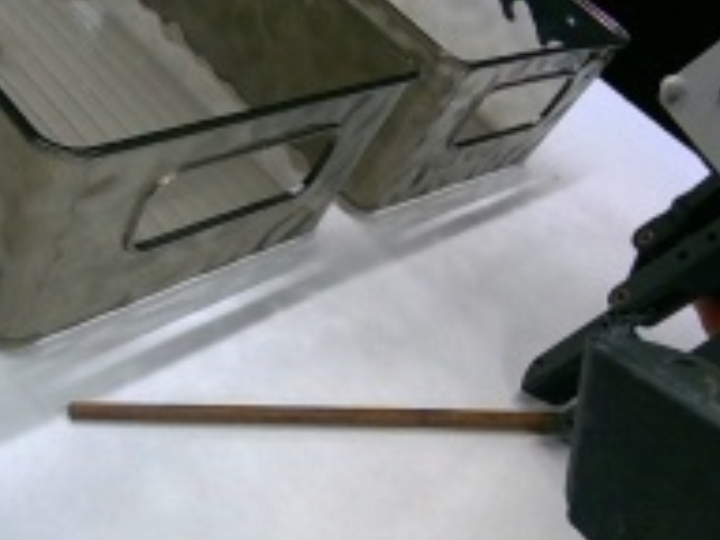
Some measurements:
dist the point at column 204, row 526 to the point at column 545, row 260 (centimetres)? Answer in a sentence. The distance of the point at column 204, row 526 from the point at column 545, row 260 is about 23.4 centimetres.
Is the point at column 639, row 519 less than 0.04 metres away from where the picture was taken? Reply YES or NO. NO
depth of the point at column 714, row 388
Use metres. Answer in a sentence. The distance from the camera to the point at column 714, row 388 is 0.088 metres.
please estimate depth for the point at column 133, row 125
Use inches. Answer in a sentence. The point at column 133, row 125 appears at a camera distance of 12.5 inches.
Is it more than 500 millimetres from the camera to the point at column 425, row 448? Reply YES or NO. NO
